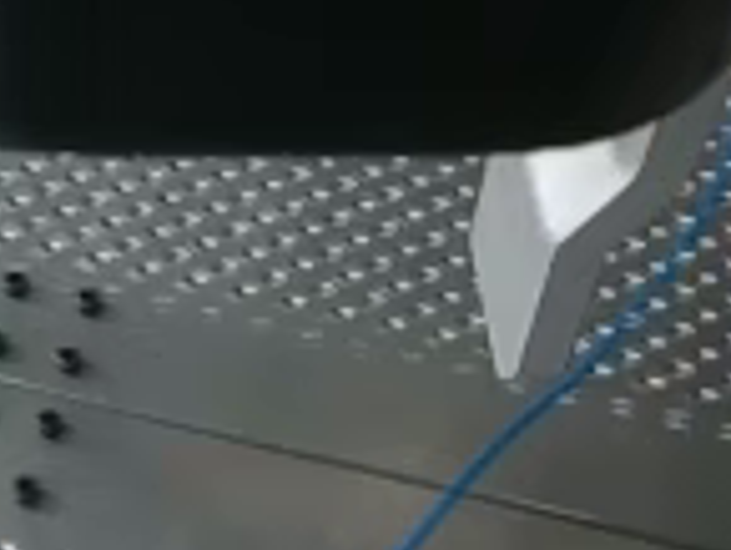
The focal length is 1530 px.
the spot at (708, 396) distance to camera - 0.612 m.
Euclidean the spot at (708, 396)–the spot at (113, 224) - 0.240 m.
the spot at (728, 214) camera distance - 0.681 m.
